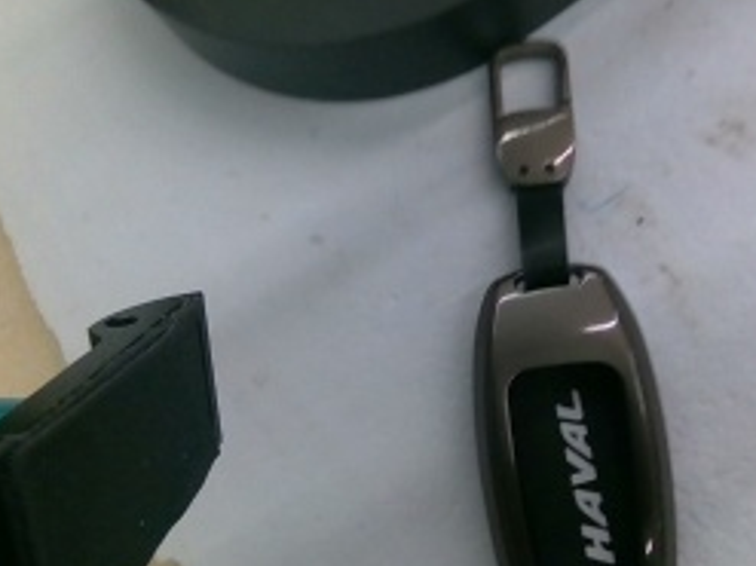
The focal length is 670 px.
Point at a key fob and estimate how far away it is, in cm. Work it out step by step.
Location: (567, 399)
Endpoints: (486, 477), (664, 451)
Size in the image = sqrt((664 - 486)^2 + (477 - 451)^2) = 180 px
True size: about 3.9 cm
Depth = focal length * true size / size in the image = 670 * 3.9 / 180 = 14.5 cm
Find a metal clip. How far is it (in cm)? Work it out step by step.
Location: (531, 130)
Endpoints: (495, 115), (572, 111)
Size in the image = sqrt((572 - 495)^2 + (115 - 111)^2) = 77 px
True size: about 2.0 cm
Depth = focal length * true size / size in the image = 670 * 2.0 / 77 = 17.4 cm
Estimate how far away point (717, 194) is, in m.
0.170
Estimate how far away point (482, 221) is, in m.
0.176
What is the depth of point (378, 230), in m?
0.179
